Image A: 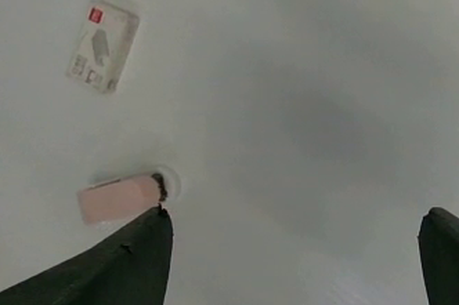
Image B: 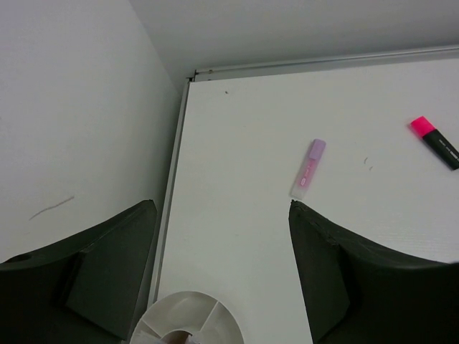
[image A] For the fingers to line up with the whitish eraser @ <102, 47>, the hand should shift 13 cm left.
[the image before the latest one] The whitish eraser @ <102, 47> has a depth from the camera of 35 cm.
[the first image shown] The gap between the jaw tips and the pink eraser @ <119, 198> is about 22 cm.
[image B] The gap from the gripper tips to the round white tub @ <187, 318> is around 31 cm.
